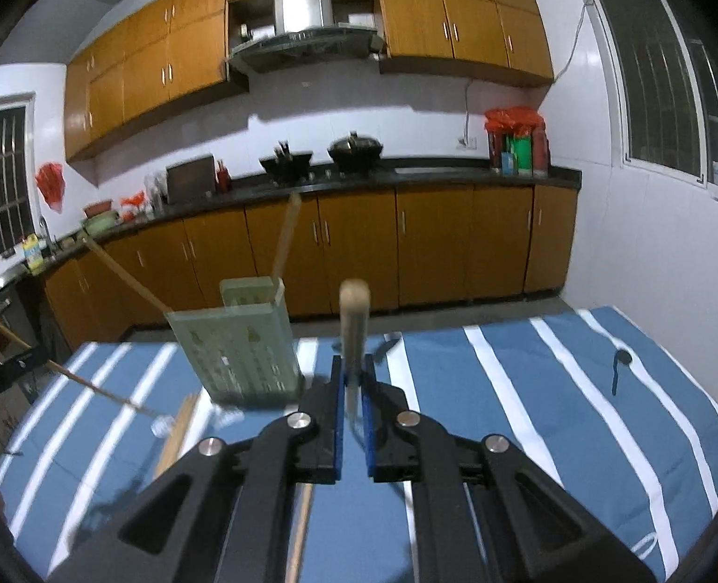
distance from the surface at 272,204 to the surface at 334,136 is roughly 74 cm
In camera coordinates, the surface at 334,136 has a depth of 168 cm.
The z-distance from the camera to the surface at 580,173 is 123 cm.
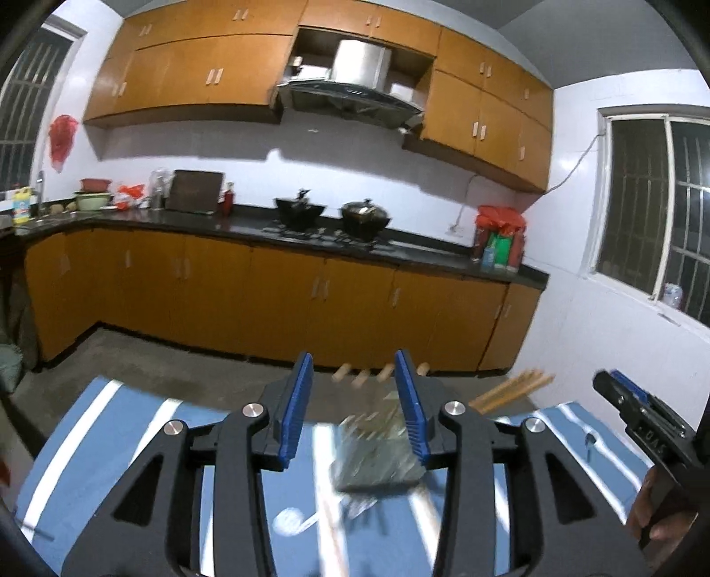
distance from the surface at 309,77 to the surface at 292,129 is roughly 44 cm
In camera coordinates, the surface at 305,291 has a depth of 141 cm.
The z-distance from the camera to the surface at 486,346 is 171 cm.
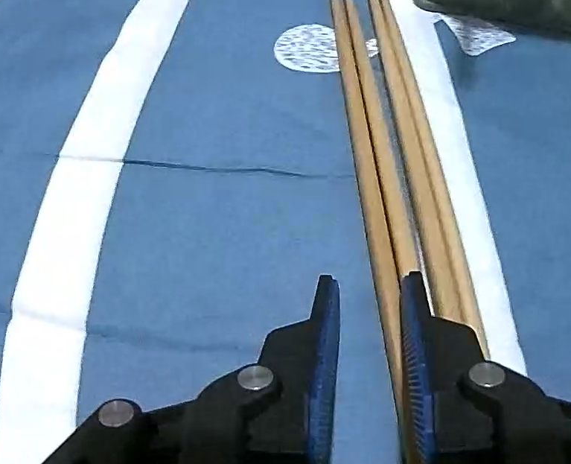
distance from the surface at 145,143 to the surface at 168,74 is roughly 4 cm
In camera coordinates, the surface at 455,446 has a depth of 6 cm.
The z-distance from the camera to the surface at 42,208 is 15 cm.
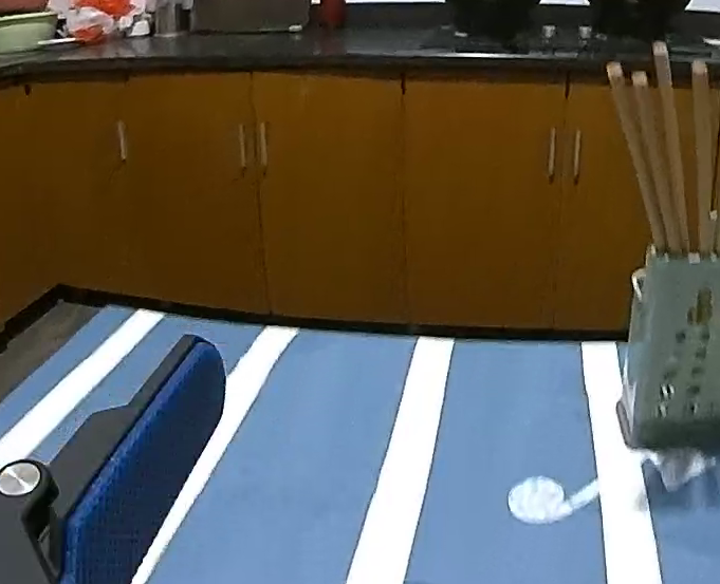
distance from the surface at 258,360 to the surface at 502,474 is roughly 22 cm
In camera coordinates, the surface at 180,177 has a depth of 169 cm.
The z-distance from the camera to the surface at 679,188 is 30 cm.
